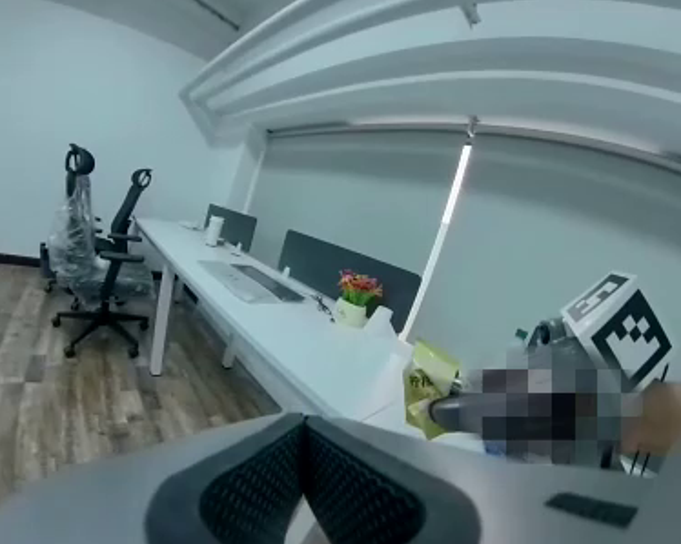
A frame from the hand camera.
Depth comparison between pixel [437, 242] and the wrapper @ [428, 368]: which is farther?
pixel [437, 242]
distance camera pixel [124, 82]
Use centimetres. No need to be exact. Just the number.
183
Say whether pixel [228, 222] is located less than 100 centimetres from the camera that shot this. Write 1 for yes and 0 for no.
0
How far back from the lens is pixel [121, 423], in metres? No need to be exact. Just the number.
0.89
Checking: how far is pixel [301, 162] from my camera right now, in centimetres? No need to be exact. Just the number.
200
